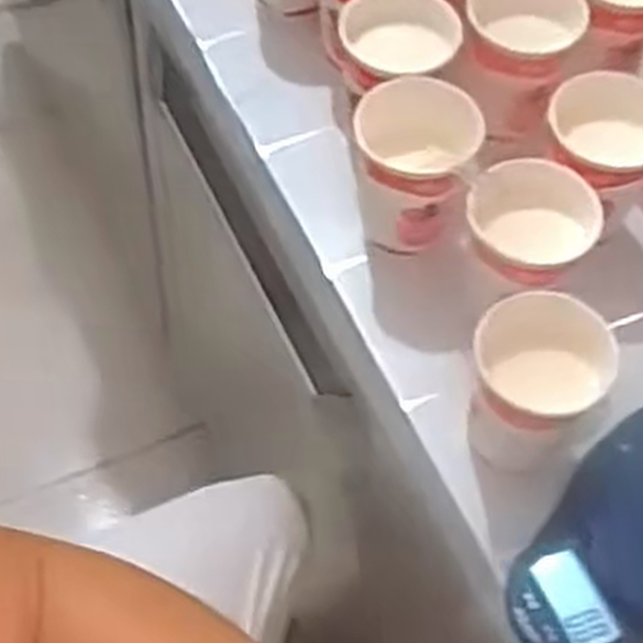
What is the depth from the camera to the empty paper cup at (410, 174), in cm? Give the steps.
Opposite edges: (416, 75), (416, 253)
True size across the view ≈ 9.8 cm
Size in the image = 253 - 75 = 178 px
Focal length ≈ 1150 px
Distance = focal length · true size / size in the image = 1150 · 9.8 / 178 = 63.3 cm
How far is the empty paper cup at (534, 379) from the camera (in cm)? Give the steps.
Opposite edges: (537, 289), (536, 466)
True size across the view ≈ 8.8 cm
Size in the image = √((537 - 536)² + (466 - 289)²) = 177 px
Distance = focal length · true size / size in the image = 1150 · 8.8 / 177 = 57.2 cm
